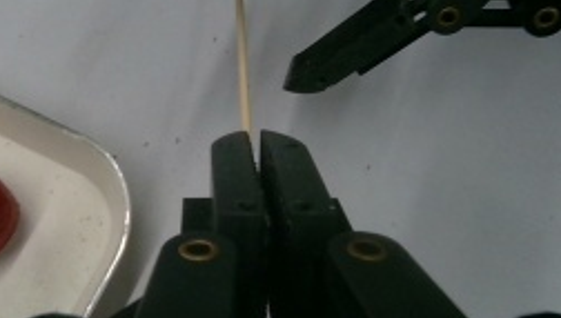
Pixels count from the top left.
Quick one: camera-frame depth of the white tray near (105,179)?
5.9 inches
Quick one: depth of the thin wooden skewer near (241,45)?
7.3 inches
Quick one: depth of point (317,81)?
5.8 inches
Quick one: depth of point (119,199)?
5.7 inches
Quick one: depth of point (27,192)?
6.0 inches
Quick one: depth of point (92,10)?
7.3 inches
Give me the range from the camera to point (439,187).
6.9 inches
